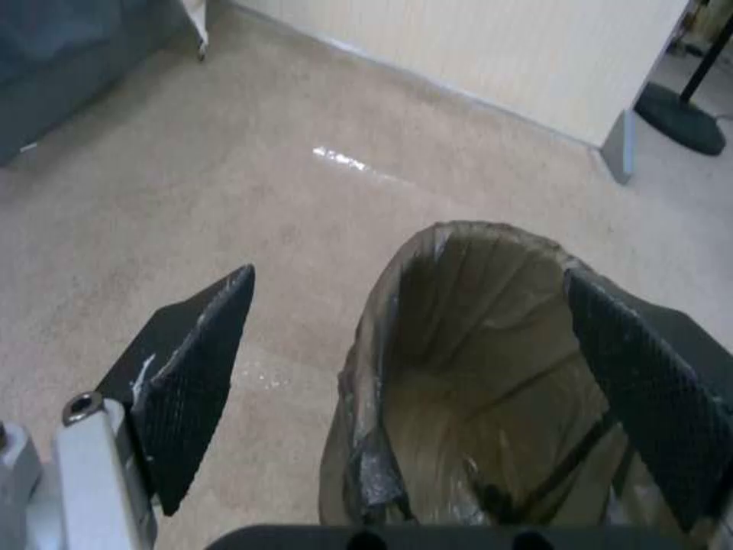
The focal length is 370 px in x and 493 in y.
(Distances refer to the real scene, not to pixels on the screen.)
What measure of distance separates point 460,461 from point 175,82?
2.404ft

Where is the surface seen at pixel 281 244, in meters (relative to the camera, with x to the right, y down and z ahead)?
(-0.133, -0.039, 0.578)

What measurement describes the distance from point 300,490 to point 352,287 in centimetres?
24.2

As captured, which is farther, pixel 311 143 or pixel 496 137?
pixel 496 137

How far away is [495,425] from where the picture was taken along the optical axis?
394 millimetres

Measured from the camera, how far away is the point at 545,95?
1.051 m

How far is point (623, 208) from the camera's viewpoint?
3.106ft

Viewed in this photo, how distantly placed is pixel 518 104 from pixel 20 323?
112.6cm

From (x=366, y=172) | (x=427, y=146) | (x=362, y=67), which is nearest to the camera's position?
(x=366, y=172)

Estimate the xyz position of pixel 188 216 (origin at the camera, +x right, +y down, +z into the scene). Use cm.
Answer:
(-26.7, -6.8, 55.8)

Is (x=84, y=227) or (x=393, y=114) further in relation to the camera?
(x=393, y=114)

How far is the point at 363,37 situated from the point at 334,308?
2.319ft

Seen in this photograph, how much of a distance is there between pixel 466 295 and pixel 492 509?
8.21 inches

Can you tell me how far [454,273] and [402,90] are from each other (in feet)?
2.585

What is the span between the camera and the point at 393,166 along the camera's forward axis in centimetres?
78.4

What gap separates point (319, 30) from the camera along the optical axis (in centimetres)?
101.4

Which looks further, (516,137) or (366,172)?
(516,137)

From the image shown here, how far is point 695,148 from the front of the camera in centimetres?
136.8

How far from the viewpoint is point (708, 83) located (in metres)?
2.068

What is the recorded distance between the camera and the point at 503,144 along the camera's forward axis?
97.4 cm

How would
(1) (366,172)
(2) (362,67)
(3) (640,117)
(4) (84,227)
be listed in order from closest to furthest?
1. (4) (84,227)
2. (1) (366,172)
3. (2) (362,67)
4. (3) (640,117)

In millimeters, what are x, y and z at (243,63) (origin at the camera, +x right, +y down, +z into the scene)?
(-283, -365, 849)

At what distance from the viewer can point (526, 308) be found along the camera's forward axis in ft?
1.027
